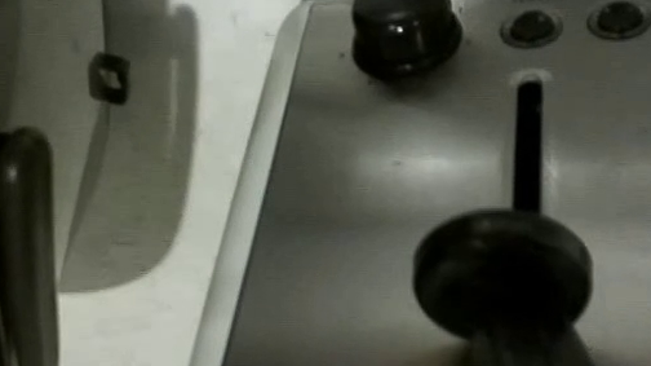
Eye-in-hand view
In a Ken Burns effect going from the black round lever knob to the black dial, does the view drift right or left? Answer: left
Which edge should a side-to-side scan start from, right or left, if the black dial is meant to come ahead of the black round lever knob? Answer: left
